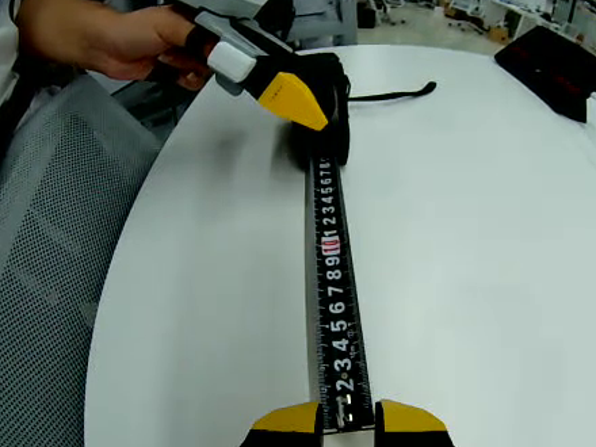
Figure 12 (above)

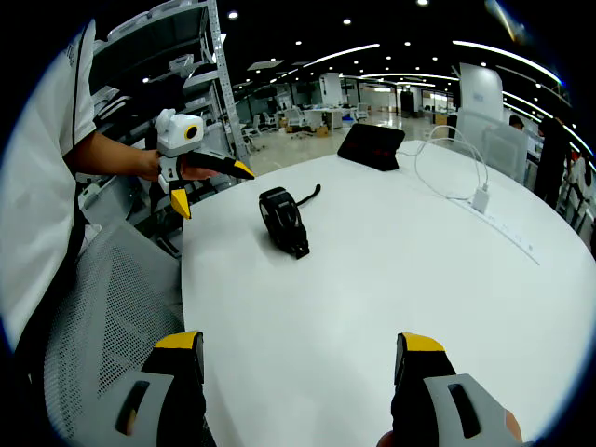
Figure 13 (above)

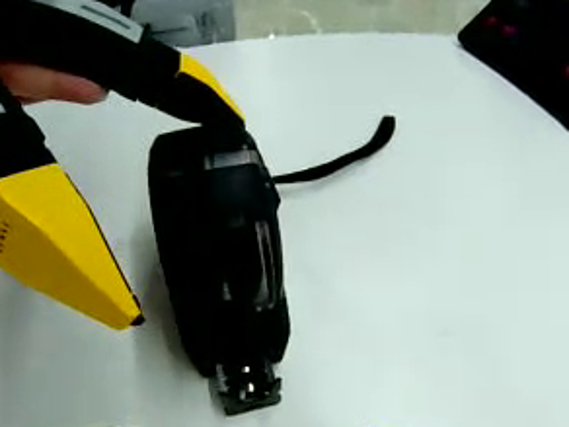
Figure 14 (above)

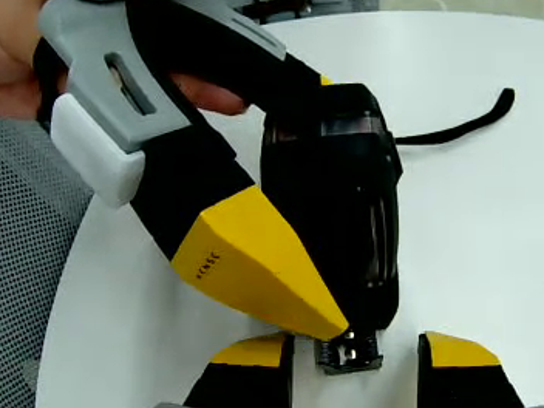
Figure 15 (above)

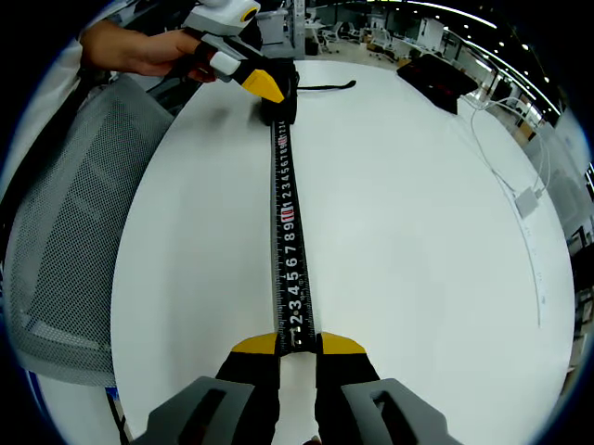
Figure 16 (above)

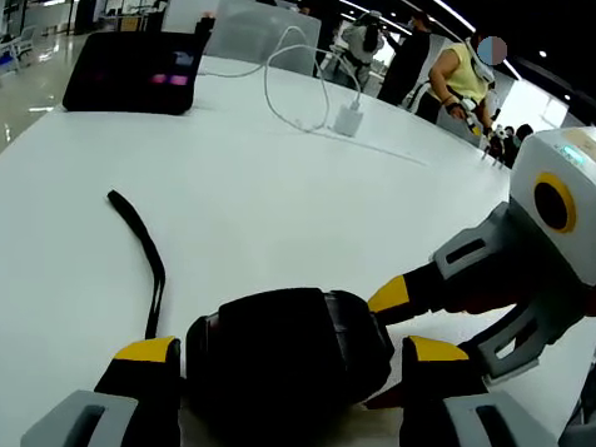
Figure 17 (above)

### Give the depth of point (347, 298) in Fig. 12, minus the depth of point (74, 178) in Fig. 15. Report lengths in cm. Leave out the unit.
-12.1

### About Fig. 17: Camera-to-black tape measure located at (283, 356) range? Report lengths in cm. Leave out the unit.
7.3

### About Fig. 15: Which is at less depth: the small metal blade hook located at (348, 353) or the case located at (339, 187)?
case

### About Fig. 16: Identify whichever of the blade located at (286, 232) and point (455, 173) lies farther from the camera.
point (455, 173)

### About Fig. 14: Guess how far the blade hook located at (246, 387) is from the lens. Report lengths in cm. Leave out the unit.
15.1

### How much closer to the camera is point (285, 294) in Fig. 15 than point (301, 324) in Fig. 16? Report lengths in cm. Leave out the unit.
3.0

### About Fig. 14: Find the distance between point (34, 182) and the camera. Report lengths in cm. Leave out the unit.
8.6

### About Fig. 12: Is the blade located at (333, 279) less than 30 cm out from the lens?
Yes

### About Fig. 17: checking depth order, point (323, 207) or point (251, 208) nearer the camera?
point (251, 208)

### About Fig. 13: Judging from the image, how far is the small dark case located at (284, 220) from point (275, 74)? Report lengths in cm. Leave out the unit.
633.8

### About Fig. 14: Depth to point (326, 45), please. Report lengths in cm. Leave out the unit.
44.4

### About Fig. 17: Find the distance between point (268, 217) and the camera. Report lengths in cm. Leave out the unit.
24.8

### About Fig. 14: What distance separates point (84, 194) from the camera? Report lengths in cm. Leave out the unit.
25.8

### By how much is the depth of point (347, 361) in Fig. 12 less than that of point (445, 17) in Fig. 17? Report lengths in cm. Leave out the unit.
327.0

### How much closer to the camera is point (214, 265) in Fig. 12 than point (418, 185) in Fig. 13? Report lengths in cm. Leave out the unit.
22.6

